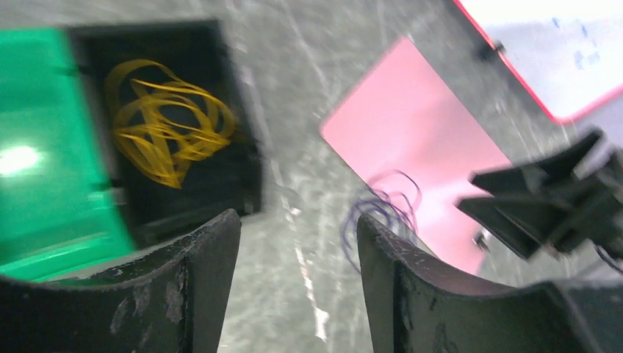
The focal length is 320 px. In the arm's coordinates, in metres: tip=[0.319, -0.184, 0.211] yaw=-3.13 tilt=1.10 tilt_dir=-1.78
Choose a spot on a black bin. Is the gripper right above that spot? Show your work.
Black bin: pixel (178, 51)
Where the gripper would land: (227, 224)
Gap right in the image: about -0.063 m
Gap up in the image: about 0.159 m
Image right, in the arm's axes = (cos(yaw), sin(yaw)) = (cos(-3.13), sin(-3.13)) = (-1.000, -0.012)
Image up, in the arm's axes = (-sin(yaw), cos(yaw)) = (0.012, -1.000)
Move = gap right * image right + gap up * image up = -0.063 * (-1.000, -0.012) + 0.159 * (0.012, -1.000) = (0.065, -0.158) m
Goal = tip + move = (0.319, -0.184) + (0.065, -0.158) = (0.384, -0.342) m
Length of the move = sqrt(0.065^2 + (-0.158)^2) = 0.171 m
Lined up (within 0.02 m)? 0.171 >= 0.02, so no
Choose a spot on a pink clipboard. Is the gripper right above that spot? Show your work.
Pink clipboard: pixel (401, 126)
Where the gripper would land: (227, 224)
Gap right in the image: about 0.228 m
Gap up in the image: about 0.139 m
Image right, in the arm's axes = (cos(yaw), sin(yaw)) = (cos(-3.13), sin(-3.13)) = (-1.000, -0.012)
Image up, in the arm's axes = (-sin(yaw), cos(yaw)) = (0.012, -1.000)
Move = gap right * image right + gap up * image up = 0.228 * (-1.000, -0.012) + 0.139 * (0.012, -1.000) = (-0.226, -0.142) m
Goal = tip + move = (0.319, -0.184) + (-0.226, -0.142) = (0.093, -0.326) m
Length of the move = sqrt((-0.226)^2 + (-0.142)^2) = 0.267 m
Lined up (within 0.02 m)? 0.267 >= 0.02, so no
